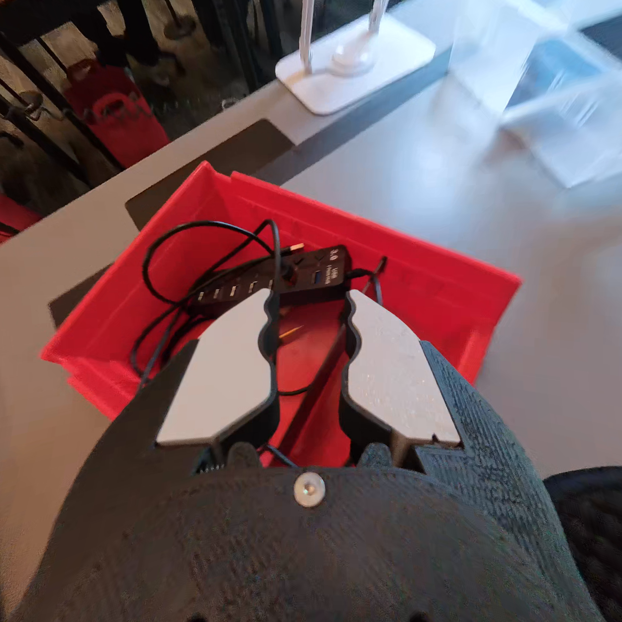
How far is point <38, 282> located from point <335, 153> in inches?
17.6 inches.
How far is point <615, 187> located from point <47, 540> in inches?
27.5 inches.
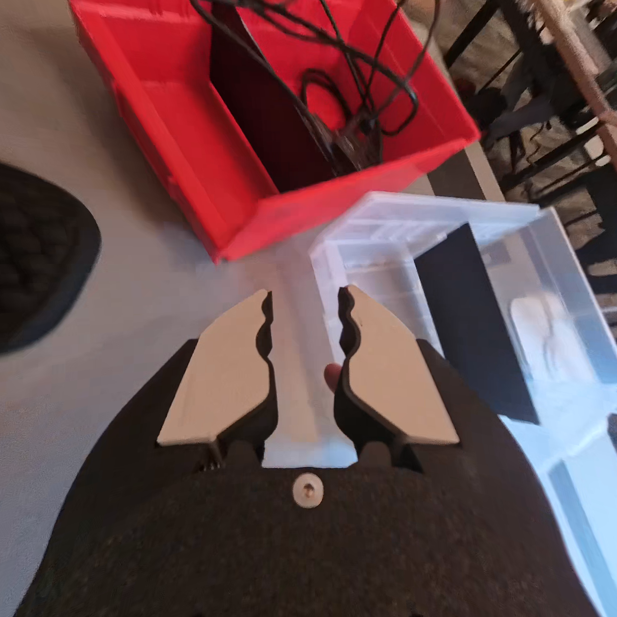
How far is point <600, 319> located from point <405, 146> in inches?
11.5 inches.
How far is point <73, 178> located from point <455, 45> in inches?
100.5 inches.
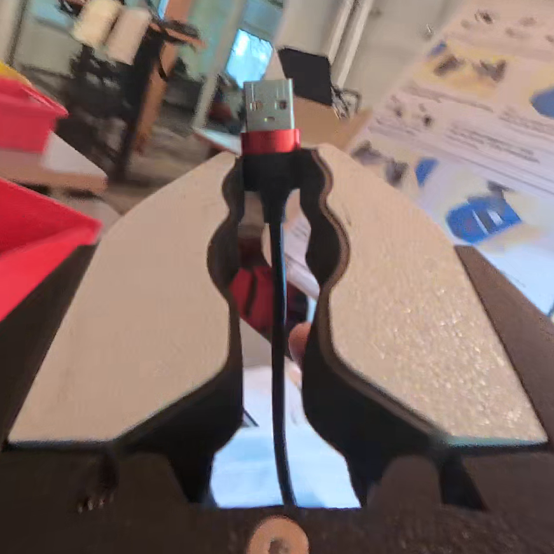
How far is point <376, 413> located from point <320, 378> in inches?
0.4 inches.
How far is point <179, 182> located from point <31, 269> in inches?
20.1 inches.
